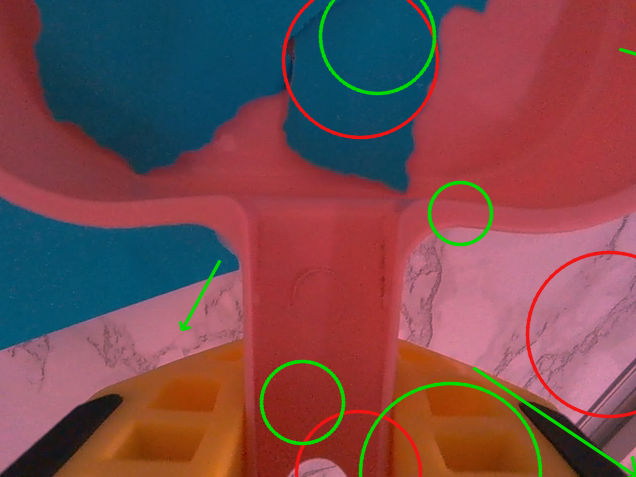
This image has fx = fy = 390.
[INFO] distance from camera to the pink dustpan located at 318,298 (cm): 5.7
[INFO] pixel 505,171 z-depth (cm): 9.2
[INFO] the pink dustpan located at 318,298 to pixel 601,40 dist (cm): 8.6
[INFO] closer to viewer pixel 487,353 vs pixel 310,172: pixel 310,172
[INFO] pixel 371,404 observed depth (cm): 6.0
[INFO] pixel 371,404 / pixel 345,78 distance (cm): 7.3
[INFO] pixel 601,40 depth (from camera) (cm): 8.5
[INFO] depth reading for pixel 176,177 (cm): 9.4
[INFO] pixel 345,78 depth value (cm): 9.5
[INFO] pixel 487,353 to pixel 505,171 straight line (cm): 7.9
